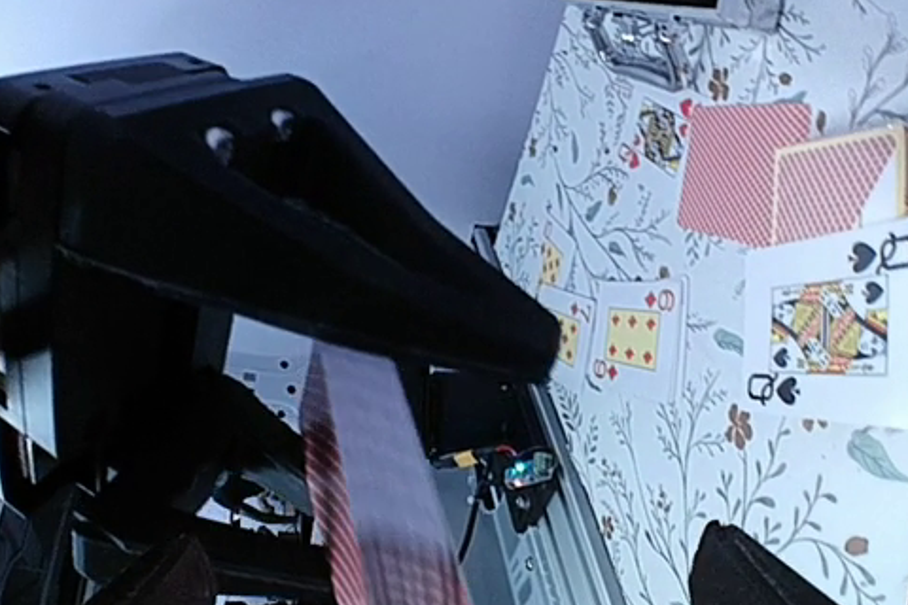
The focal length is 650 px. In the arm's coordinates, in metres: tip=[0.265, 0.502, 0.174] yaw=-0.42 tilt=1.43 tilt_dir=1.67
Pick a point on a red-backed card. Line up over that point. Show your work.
Red-backed card: pixel (736, 142)
Spot straight below the gripper: (449, 574)
Offset right in the picture ≈ -0.057 m (as if seen from straight overhead; perspective puts the point's pixel right of the landing spot)
Offset up in the picture ≈ 0.182 m
Picture right, in the arm's axes = (cos(yaw), sin(yaw)) = (cos(-0.42), sin(-0.42)) = (0.913, -0.408)
Picture up, in the arm's axes = (-sin(yaw), cos(yaw)) = (0.408, 0.913)
Move = offset right × picture right + offset up × picture up = -0.057 × (0.913, -0.408) + 0.182 × (0.408, 0.913) = (0.022, 0.189) m
Target = tip + move = (0.265, 0.502) + (0.022, 0.189) = (0.287, 0.691) m
Distance to move = √(0.022² + 0.189²) = 0.190 m
Already lined up (within 0.02 m)? 0.190 ≥ 0.02, so no
